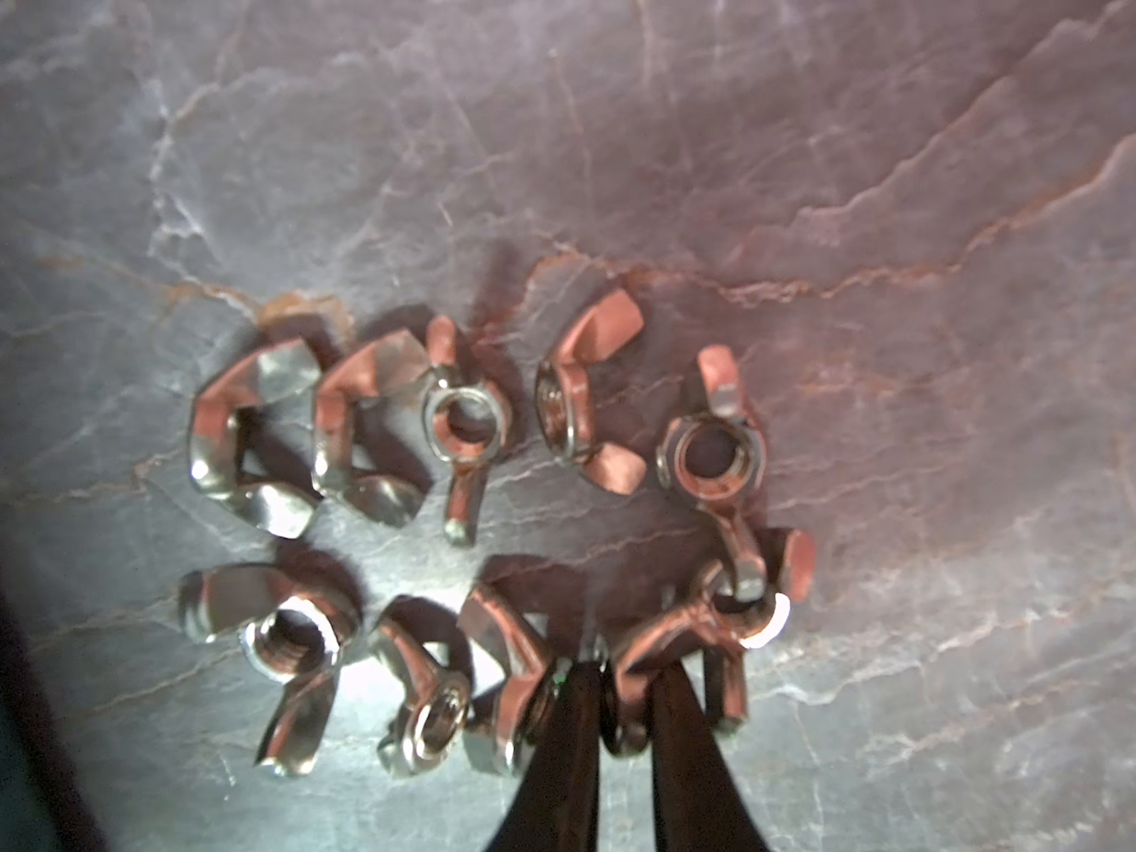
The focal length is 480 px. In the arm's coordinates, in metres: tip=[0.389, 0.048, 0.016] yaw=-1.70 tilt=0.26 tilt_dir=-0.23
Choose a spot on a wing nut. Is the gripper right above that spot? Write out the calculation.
Wing nut: at (656, 641)
Where the gripper would land: (623, 692)
Error right in the picture ≈ 0.006 m
Error up in the picture ≈ 0.013 m
Picture right, in the arm's axes = (cos(yaw), sin(yaw)) = (cos(-1.70), sin(-1.70)) = (-0.129, -0.992)
Picture up, in the arm's axes = (-sin(yaw), cos(yaw)) = (0.992, -0.129)
Move = error right × picture right + error up × picture up = 0.006 × (-0.129, -0.992) + 0.013 × (0.992, -0.129) = (0.012, -0.008) m
New position = tip + move = (0.389, 0.048) + (0.012, -0.008) = (0.401, 0.040) m
Distance to move = √(0.012² + (-0.008)²) = 0.014 m
Lined up (within 0.02 m)? 0.014 < 0.02, so yes
